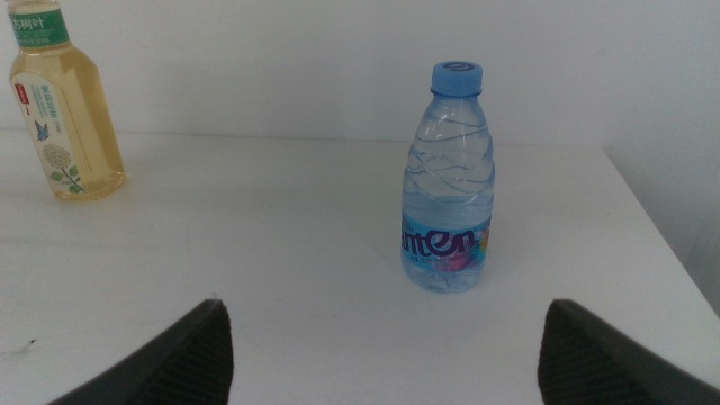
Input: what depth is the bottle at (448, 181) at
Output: ~0.339 metres
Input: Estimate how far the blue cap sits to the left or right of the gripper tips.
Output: 0.052 metres to the right
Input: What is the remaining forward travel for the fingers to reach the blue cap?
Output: ~0.220 metres
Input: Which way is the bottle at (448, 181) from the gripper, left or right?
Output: right
